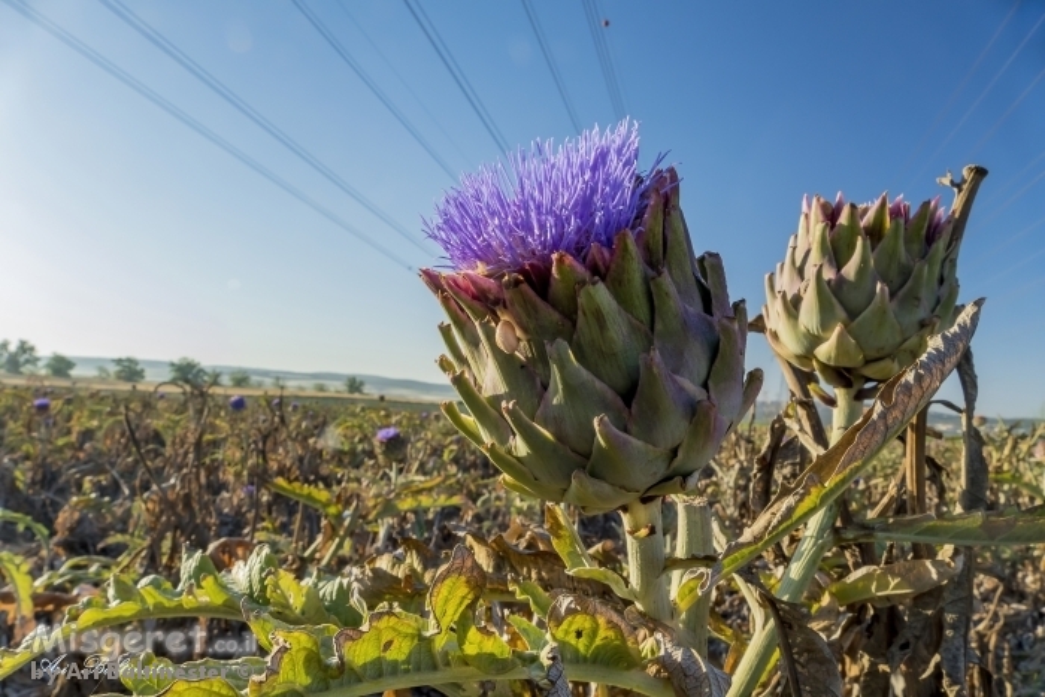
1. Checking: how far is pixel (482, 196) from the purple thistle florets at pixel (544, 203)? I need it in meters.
0.023 m
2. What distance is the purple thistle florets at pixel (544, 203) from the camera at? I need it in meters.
0.281 m
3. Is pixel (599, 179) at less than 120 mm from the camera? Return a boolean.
false
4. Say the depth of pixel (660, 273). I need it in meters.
0.265 m
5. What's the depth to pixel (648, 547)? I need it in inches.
10.2 in
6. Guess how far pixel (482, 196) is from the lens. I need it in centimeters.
29.4 cm
